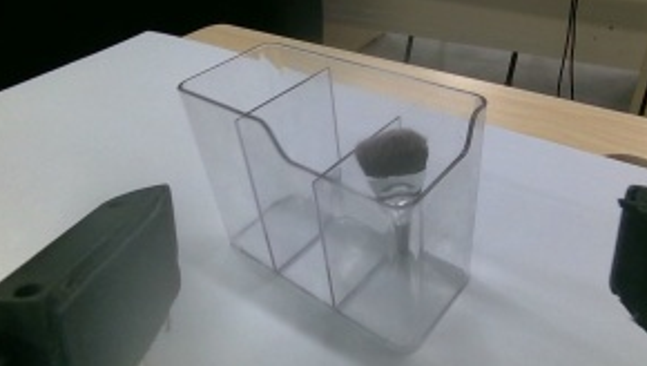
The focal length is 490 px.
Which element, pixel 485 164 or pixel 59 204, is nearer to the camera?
pixel 485 164

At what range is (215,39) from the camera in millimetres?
621

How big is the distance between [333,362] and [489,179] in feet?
0.51

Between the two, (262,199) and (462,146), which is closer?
(462,146)

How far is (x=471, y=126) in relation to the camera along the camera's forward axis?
179 mm

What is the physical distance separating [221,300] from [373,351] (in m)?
0.08

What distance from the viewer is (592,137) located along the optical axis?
359mm

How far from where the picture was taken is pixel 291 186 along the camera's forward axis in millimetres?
199

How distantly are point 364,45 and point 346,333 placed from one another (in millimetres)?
2095

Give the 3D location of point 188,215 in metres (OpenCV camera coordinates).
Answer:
(-0.084, 0.020, 0.309)

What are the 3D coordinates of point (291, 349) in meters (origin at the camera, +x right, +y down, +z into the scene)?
(-0.014, 0.076, 0.223)

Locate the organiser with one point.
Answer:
[349,184]

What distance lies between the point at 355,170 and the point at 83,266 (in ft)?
0.51

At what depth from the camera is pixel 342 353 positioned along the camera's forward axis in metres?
0.22

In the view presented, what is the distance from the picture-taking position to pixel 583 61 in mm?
1310

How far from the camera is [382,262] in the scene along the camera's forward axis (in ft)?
0.60

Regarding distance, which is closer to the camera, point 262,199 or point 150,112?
point 262,199

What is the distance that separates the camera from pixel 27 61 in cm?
78.8
